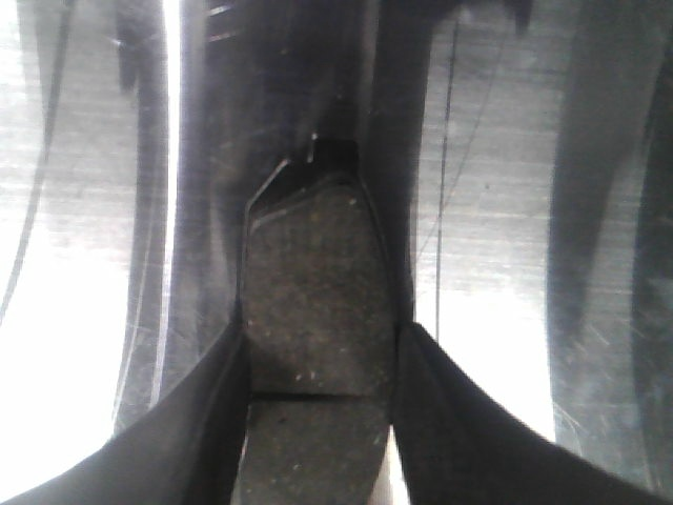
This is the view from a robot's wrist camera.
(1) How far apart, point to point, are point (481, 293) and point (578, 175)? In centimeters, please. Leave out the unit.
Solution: 3.7
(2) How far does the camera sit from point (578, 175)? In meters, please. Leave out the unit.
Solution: 0.123
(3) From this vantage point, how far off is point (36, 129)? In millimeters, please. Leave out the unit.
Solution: 119
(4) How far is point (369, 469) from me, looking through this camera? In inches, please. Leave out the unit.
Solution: 4.6
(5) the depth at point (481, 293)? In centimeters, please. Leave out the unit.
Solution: 13.2
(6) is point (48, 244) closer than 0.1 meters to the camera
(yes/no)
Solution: no
